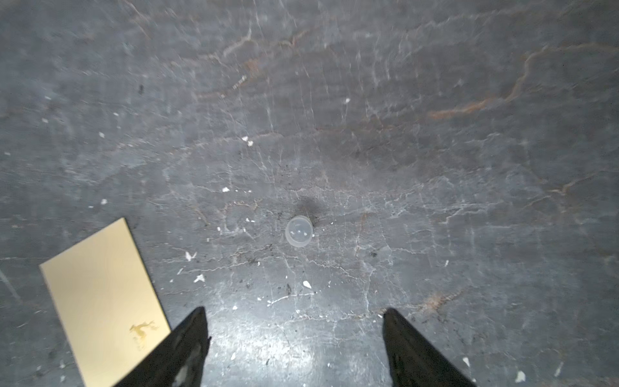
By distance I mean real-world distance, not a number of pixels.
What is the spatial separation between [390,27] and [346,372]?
322 millimetres

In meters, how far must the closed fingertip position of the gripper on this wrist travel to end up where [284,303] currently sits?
0.134

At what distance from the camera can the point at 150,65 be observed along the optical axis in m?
0.238

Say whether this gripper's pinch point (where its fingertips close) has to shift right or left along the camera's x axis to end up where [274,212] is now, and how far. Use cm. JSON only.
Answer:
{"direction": "left", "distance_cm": 2.1}

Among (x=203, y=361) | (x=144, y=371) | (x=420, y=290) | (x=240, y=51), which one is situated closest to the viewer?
(x=144, y=371)

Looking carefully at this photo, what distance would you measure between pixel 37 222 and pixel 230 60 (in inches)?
10.81

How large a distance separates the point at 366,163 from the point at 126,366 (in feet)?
1.037

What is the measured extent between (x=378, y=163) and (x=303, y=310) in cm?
15.6

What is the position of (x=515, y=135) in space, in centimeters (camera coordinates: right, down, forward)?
(20.9, -5.2, 20.5)

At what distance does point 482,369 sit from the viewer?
201 millimetres

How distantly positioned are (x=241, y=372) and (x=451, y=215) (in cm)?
25.2

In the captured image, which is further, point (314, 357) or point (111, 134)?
point (111, 134)

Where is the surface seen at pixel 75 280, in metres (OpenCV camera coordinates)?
(-0.240, 0.089, 0.237)

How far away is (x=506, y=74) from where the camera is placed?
0.208 meters

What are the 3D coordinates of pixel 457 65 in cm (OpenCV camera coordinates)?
(15.8, -11.7, 21.2)

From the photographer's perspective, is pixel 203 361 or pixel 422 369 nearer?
pixel 422 369

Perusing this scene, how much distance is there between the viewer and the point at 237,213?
0.225 meters

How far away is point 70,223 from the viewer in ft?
0.788

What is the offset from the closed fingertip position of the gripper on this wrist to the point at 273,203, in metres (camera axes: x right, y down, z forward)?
(-0.022, -0.041, 0.127)

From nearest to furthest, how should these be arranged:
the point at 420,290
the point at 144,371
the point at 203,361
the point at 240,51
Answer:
the point at 144,371 → the point at 203,361 → the point at 420,290 → the point at 240,51

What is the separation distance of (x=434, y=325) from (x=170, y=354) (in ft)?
0.754

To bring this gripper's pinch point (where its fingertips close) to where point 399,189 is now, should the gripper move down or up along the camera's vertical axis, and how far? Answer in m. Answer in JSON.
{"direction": "up", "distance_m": 0.054}

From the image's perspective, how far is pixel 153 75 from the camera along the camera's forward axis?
0.779ft

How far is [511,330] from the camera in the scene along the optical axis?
0.200 m

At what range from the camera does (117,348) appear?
0.752 ft

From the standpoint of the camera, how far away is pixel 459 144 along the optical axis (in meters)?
0.209

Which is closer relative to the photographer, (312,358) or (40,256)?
(312,358)
